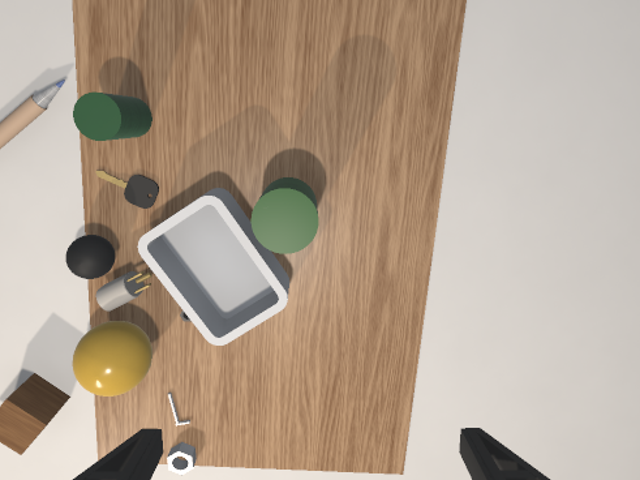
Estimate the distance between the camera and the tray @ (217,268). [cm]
41.8 cm
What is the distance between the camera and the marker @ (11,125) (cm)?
36.8 cm
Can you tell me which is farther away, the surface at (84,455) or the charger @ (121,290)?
the surface at (84,455)
